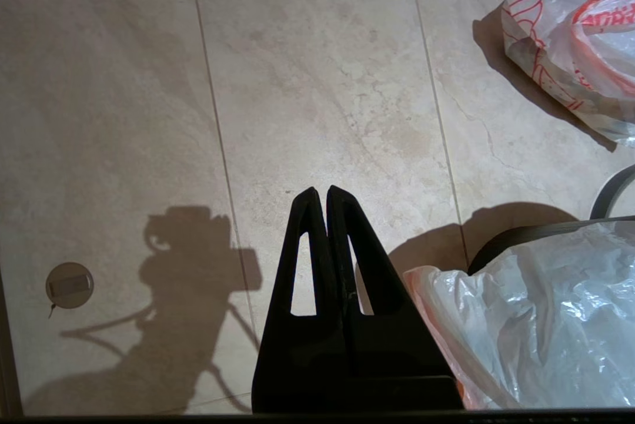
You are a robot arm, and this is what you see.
Question: With the round floor fitting as reference, pick right or left: where is the bag at (560, 318) in the image?
(A) left
(B) right
Answer: B

Question: Is the round floor fitting narrower than a width of 0.089 metres?
(A) No
(B) Yes
Answer: B

Question: The round floor fitting stays put while the bag at (560, 318) is moved to it. Is that move closer to the camera or farther from the camera?
(A) farther
(B) closer
Answer: A

